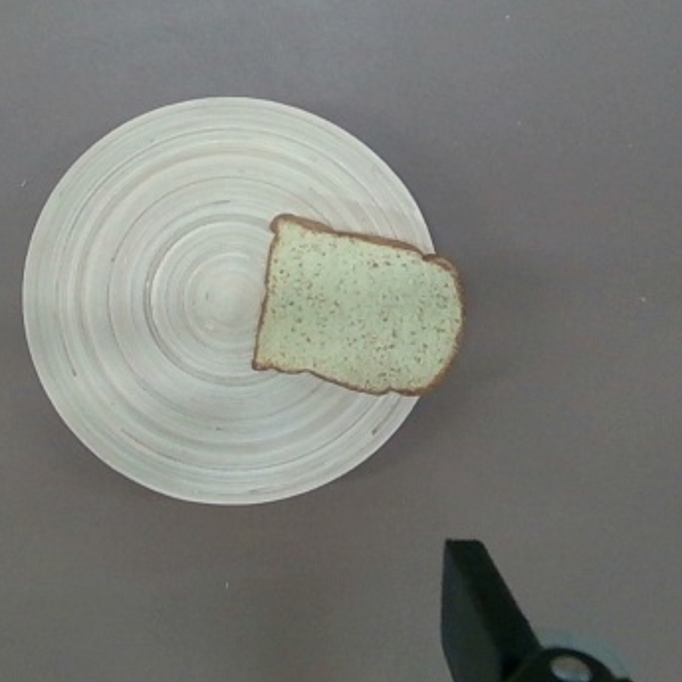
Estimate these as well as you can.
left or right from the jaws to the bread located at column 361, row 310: right
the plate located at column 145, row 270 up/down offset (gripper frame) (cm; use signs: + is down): -2.2
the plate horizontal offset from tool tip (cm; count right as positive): -8.1
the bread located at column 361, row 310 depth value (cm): 53.6
